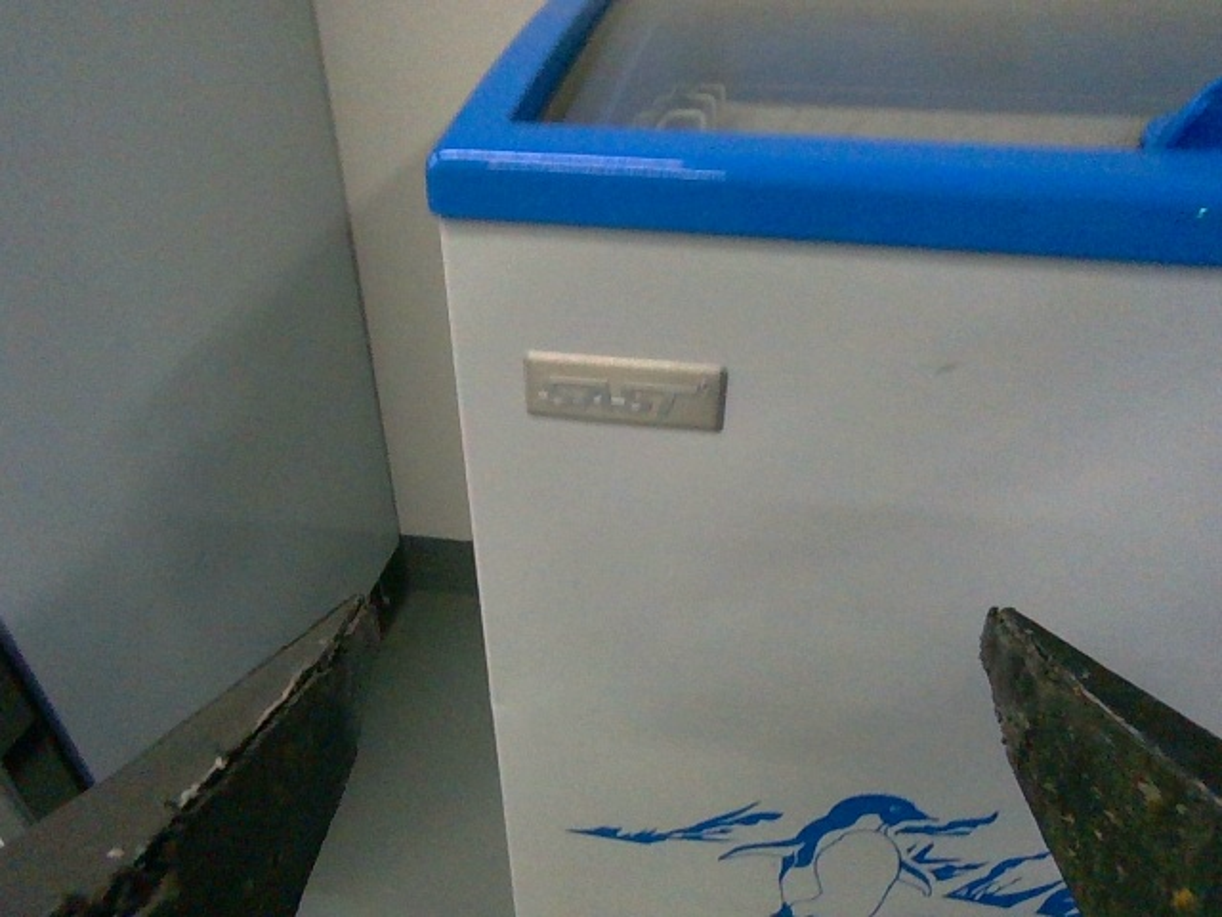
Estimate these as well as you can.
<question>Planning a pinch grasp: is the small metal nameplate narrower than the 4.9 cm finger gap?</question>
<answer>yep</answer>
<question>Give me the range from the camera to the small metal nameplate. Round it.</question>
<answer>28 cm</answer>
<question>How long is the small metal nameplate in reality? Round it.</question>
<answer>7 cm</answer>
